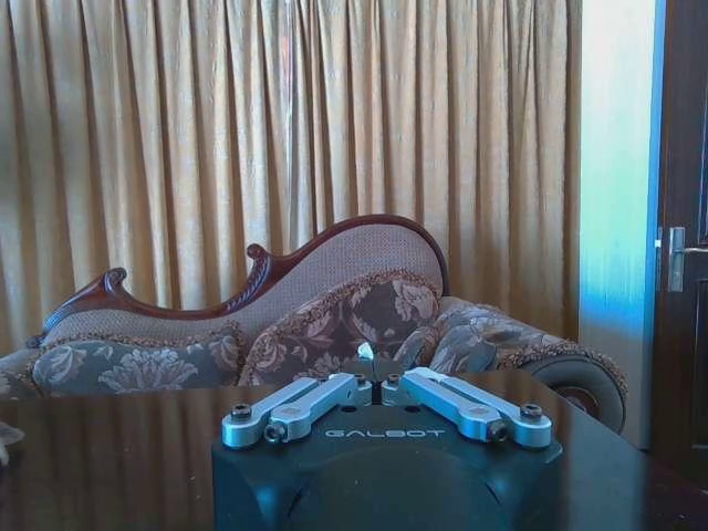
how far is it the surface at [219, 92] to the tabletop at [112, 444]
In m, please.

2.11 m

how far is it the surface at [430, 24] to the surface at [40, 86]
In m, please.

2.04 m

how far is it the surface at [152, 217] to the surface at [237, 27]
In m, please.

1.07 m

